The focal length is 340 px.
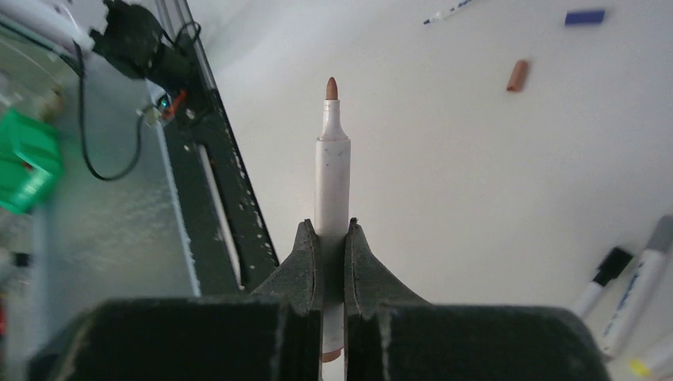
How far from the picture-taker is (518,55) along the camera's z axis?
0.35 m

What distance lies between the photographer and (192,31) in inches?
23.68

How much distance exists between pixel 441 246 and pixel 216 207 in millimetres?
307

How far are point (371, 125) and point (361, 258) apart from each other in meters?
0.32

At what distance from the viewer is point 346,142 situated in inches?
4.54

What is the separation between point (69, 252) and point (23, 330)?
0.524ft

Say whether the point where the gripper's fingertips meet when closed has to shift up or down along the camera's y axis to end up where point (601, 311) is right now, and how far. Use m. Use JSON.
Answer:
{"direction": "down", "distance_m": 0.078}

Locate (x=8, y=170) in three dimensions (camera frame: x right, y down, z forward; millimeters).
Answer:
(-682, -42, 698)

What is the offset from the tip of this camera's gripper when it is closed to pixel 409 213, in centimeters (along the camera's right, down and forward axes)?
(7.5, 0.7, 20.5)

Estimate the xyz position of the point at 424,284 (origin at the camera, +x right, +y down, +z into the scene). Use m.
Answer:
(0.082, 0.091, 0.331)

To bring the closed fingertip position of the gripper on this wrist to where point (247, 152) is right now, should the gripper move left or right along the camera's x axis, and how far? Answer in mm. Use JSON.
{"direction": "left", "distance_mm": 127}

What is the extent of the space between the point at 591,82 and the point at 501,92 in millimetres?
76

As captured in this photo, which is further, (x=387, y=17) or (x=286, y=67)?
(x=286, y=67)

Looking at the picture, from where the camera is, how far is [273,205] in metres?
0.43

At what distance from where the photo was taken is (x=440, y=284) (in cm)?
32.4

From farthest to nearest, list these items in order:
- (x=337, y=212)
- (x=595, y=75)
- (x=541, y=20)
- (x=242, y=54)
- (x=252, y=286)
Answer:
(x=242, y=54), (x=252, y=286), (x=541, y=20), (x=595, y=75), (x=337, y=212)

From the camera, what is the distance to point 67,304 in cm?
56.7

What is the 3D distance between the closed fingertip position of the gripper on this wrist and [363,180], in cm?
24.2

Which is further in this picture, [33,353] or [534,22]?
[33,353]

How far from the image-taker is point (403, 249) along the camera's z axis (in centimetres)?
34.8

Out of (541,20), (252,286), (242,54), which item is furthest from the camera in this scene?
(242,54)

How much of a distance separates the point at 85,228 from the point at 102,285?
0.420 ft

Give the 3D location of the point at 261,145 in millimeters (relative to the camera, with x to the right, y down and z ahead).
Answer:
(-107, -62, 470)

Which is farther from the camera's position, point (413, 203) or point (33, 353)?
point (33, 353)

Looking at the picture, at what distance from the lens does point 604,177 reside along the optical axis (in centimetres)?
28.8

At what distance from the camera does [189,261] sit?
469 millimetres

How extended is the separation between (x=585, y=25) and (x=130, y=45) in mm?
539
